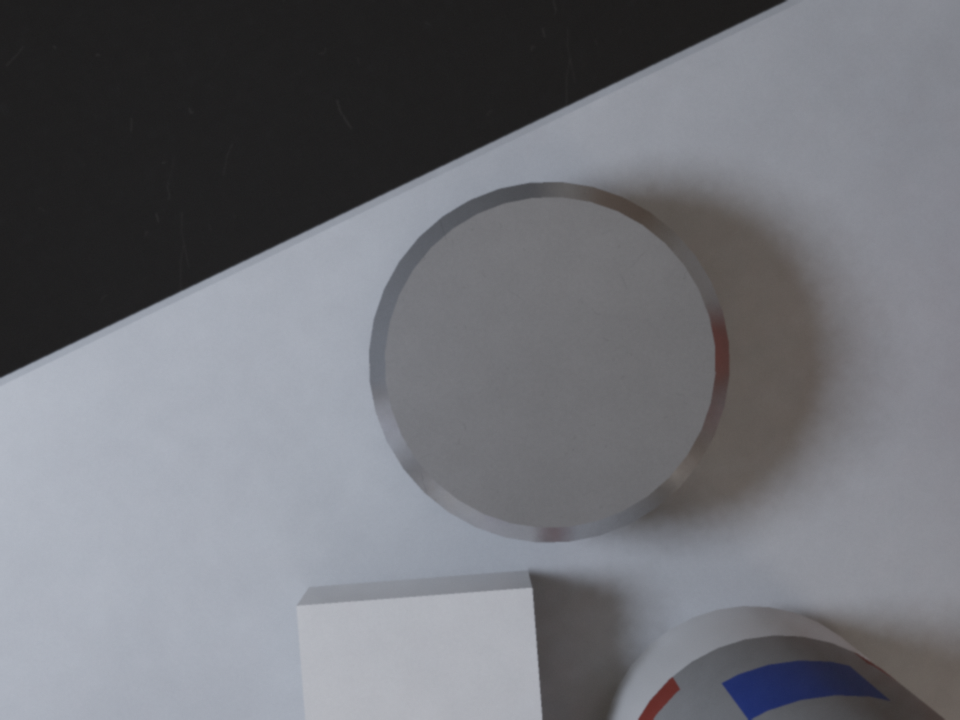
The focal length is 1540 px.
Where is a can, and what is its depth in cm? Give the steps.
Location: (549, 362)
Edges: (369, 362), (728, 362)
Span in the image = 728 - 369 = 359 px
True span: about 8.4 cm
Distance from the camera = focal length * true span / span in the image = 1540 * 8.4 / 359 = 36.0 cm
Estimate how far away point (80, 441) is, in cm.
39.3
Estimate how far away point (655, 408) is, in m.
0.358
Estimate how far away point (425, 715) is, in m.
0.366
